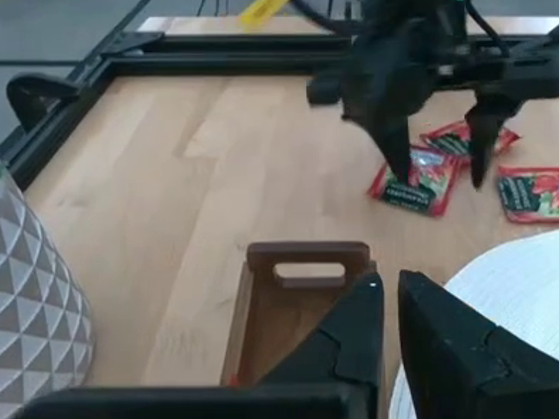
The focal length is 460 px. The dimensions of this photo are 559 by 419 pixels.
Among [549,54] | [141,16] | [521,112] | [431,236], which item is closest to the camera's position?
[549,54]

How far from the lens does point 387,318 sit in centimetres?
28.8

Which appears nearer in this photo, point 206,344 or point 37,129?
point 206,344

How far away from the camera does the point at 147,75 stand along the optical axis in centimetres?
55.8

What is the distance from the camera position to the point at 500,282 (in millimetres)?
293

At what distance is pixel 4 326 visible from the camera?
22.1 centimetres

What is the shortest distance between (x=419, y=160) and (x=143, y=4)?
125.04 inches

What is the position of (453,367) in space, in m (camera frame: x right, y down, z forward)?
(0.025, 0.023, 0.064)

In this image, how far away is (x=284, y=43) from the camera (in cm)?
55.7

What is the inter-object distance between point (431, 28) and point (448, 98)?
23.4 centimetres

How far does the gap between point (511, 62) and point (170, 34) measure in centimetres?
46.1

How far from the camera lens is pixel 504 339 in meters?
0.065

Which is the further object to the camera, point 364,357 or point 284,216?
point 284,216

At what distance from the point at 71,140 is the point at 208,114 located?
0.433 feet

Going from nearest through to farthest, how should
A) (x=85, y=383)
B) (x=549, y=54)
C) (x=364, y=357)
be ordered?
(x=364, y=357)
(x=549, y=54)
(x=85, y=383)

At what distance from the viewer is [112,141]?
465 mm

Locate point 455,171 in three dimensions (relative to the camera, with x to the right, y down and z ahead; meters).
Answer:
(0.153, -0.033, 0.381)

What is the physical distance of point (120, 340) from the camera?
0.302m

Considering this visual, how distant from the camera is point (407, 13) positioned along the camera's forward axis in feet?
0.854

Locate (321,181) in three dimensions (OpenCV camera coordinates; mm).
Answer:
(37, -24, 392)

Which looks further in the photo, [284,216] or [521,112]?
[521,112]

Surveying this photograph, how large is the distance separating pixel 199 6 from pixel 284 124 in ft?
9.236

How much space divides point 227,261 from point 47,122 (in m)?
0.260
